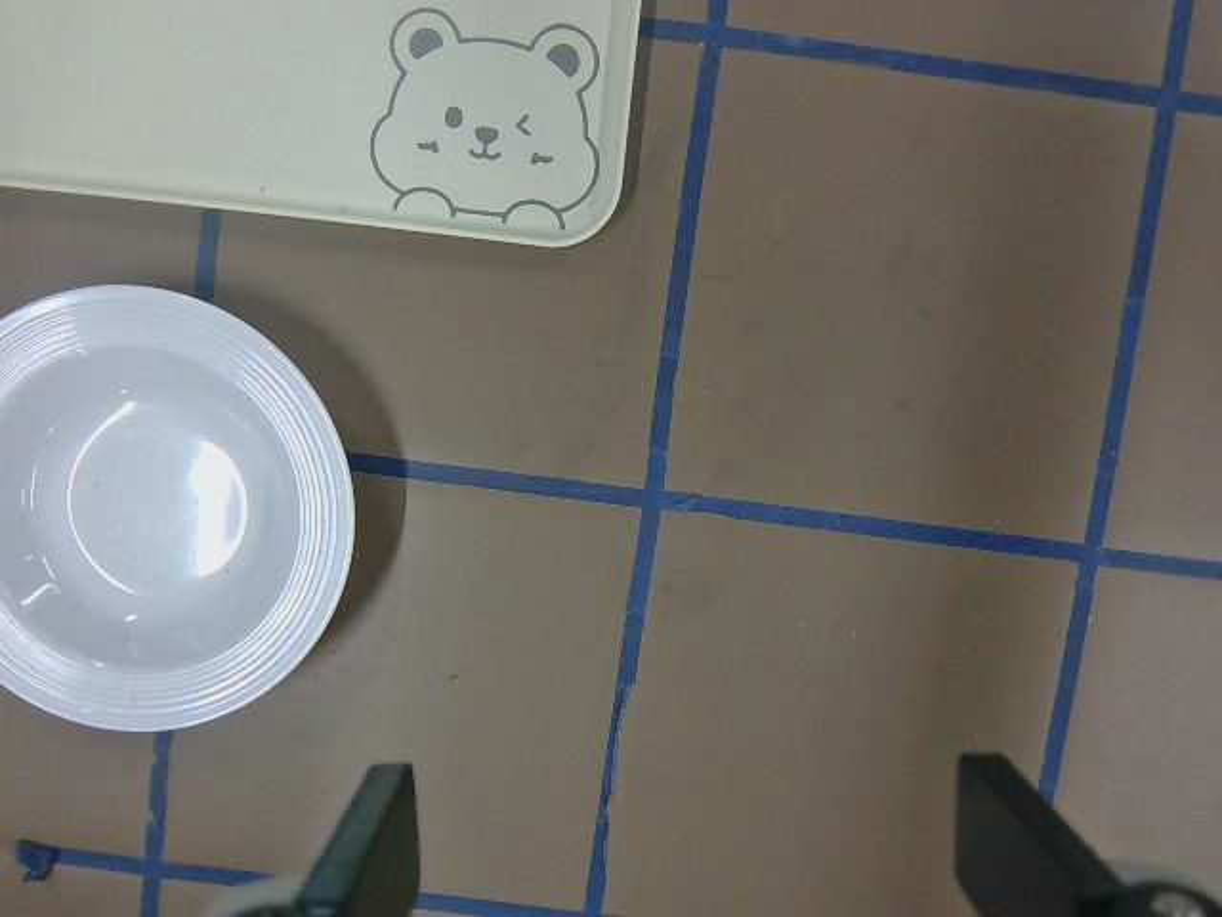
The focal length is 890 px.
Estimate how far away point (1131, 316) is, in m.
0.46
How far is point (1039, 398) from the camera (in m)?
0.47
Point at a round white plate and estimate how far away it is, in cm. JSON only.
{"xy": [176, 482], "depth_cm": 46.3}
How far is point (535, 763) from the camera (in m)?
0.48
